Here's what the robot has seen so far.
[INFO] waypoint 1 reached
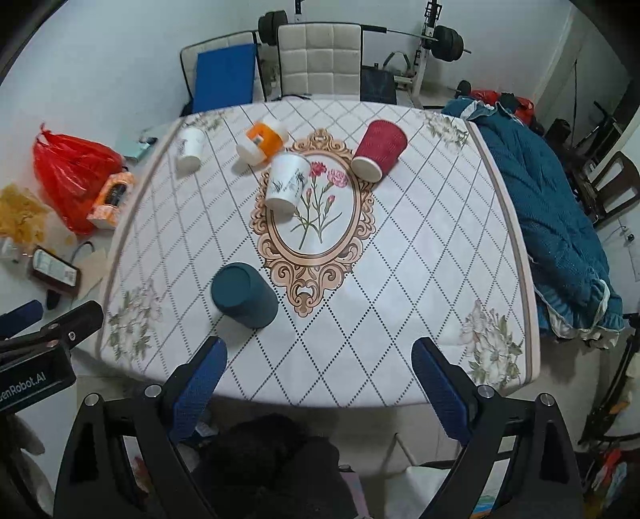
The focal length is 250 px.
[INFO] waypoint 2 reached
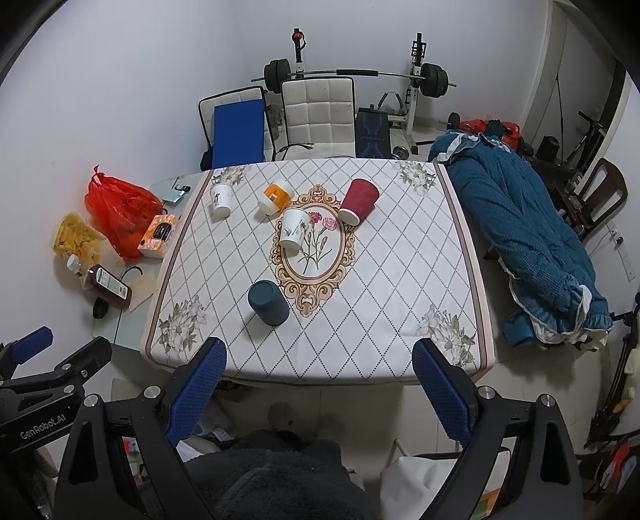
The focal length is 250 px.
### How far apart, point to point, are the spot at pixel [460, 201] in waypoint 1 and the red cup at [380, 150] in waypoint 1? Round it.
0.20 m

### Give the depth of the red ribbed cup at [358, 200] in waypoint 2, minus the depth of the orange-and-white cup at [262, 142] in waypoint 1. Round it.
0.20 m

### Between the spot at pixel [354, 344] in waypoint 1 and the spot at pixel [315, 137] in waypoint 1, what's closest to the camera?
The spot at pixel [354, 344] in waypoint 1

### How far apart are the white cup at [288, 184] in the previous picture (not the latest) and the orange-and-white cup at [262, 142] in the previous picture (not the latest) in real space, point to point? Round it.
0.13 m

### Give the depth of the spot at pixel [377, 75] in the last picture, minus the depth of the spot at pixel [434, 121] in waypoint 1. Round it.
0.97 m

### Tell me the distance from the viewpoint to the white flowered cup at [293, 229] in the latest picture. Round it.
0.59 m

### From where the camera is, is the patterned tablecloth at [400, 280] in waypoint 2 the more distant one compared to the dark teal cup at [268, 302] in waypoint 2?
Yep

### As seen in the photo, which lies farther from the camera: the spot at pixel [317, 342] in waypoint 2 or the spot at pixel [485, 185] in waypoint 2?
The spot at pixel [485, 185] in waypoint 2

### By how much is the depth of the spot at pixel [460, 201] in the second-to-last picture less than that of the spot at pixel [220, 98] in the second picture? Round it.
0.65 m

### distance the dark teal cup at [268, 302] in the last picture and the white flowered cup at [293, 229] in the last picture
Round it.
0.21 m

